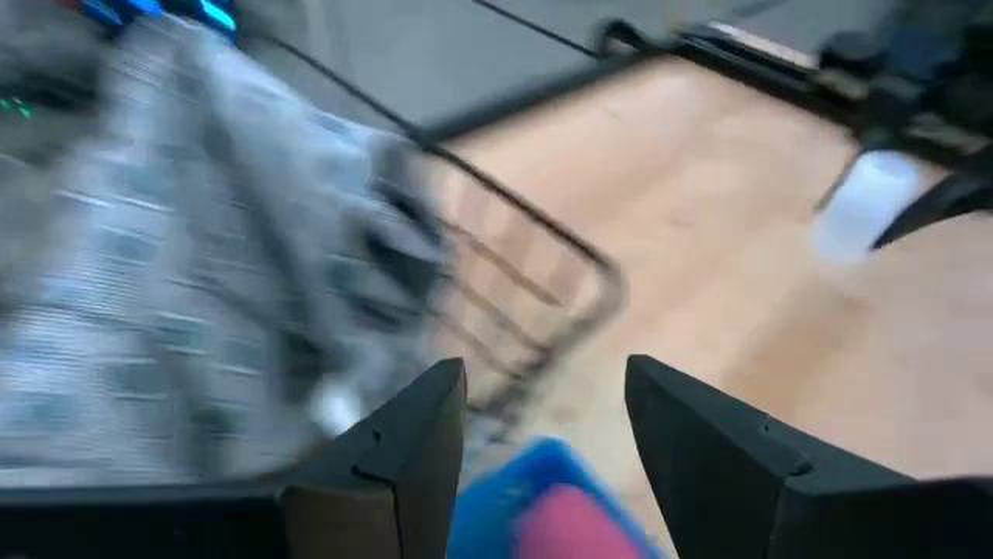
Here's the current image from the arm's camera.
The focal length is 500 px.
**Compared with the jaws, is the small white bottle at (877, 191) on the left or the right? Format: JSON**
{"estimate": "right"}

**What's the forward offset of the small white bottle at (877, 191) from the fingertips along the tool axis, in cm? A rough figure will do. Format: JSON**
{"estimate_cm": 18}

